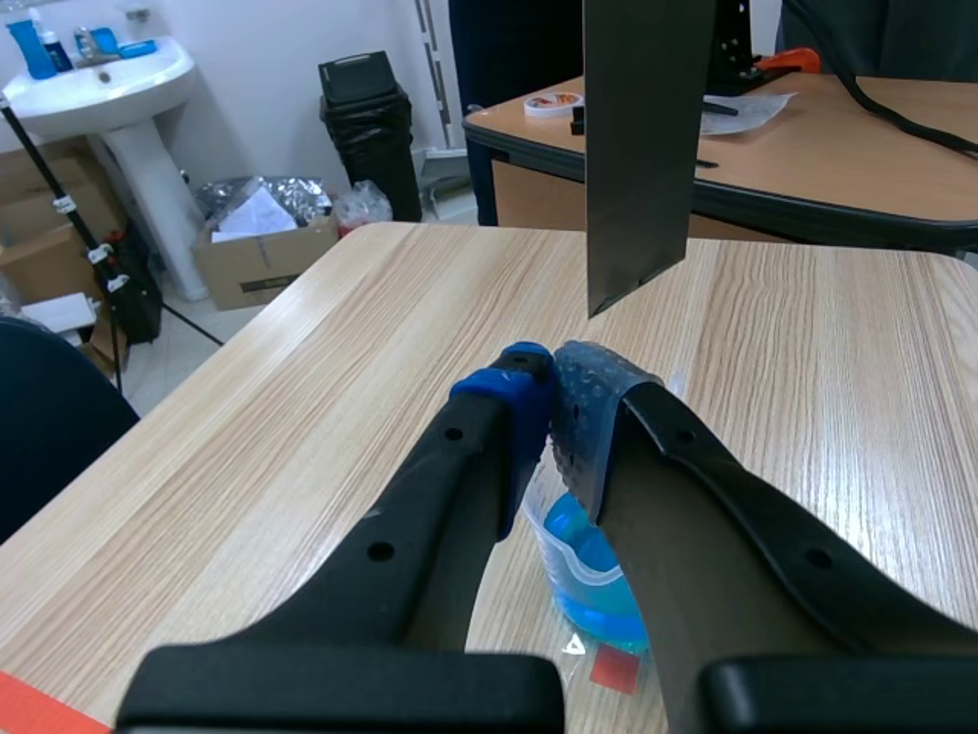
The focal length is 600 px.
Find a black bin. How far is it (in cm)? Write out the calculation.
Position in the image: (367, 107)
Endpoints: (333, 142), (411, 134)
Size in the image = sqrt((411 - 333)^2 + (142 - 134)^2) = 78 px
Actual size: about 27.9 cm
Distance from the camera = focal length * actual size / size in the image = 600 * 27.9 / 78 = 214.6 cm
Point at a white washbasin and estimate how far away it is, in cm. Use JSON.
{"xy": [101, 84], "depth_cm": 186.6}
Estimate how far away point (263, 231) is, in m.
1.95
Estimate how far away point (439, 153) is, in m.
2.44
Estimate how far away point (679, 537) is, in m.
0.09
